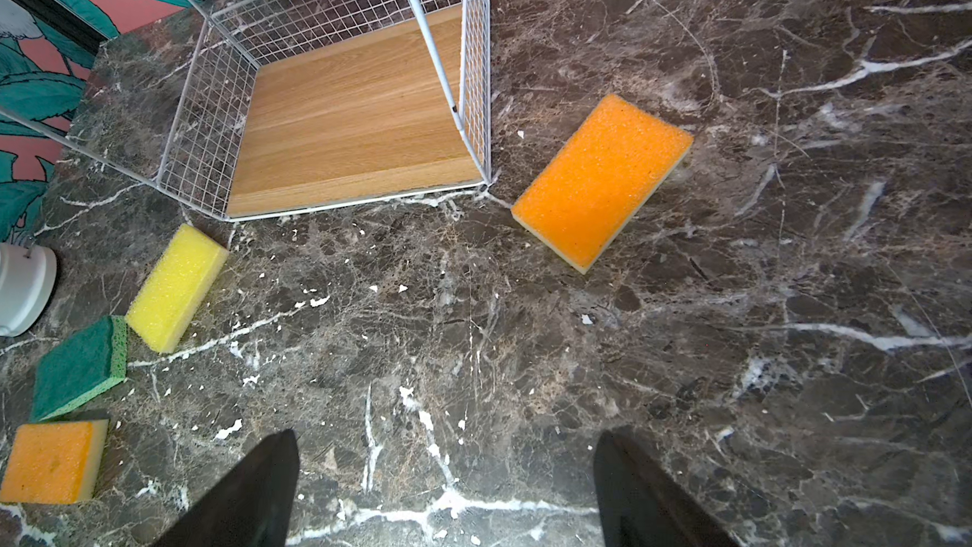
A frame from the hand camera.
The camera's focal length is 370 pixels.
Which half of a mirrored copy of this photo contains the loose yellow sponge, right or left?
right
In a list sorted by decreasing x-coordinate, would an object exactly at the image centre come before or after the loose yellow sponge?
before
